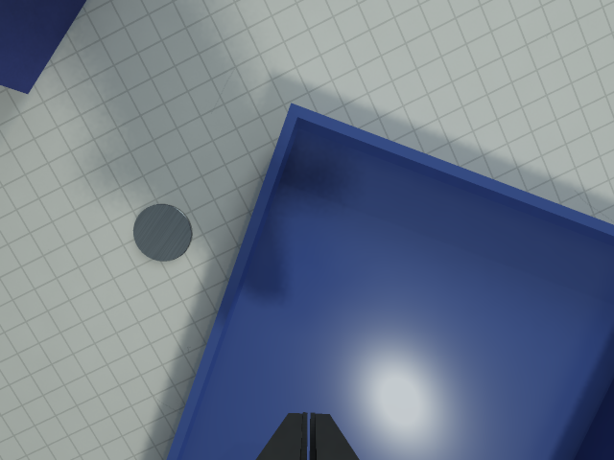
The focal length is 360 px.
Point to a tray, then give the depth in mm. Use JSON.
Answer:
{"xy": [408, 311], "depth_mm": 155}

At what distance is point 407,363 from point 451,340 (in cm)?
2.1

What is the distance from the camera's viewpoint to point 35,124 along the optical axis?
148 mm

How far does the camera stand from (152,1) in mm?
143

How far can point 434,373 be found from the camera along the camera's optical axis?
15.8 centimetres

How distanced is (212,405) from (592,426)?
16.8cm

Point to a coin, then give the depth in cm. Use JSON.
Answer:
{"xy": [162, 232], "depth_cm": 15.1}

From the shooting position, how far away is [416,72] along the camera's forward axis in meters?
0.147

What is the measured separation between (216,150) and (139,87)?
0.129ft

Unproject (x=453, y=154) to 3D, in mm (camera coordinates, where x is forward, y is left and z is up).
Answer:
(151, -61, 31)

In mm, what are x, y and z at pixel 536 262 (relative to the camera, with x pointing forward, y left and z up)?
(153, -97, -14)

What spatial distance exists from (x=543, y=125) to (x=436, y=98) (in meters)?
0.046

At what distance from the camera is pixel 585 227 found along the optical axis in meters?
0.132

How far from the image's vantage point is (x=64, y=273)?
0.155 metres

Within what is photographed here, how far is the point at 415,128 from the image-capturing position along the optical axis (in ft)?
0.490

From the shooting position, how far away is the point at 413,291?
0.154 metres
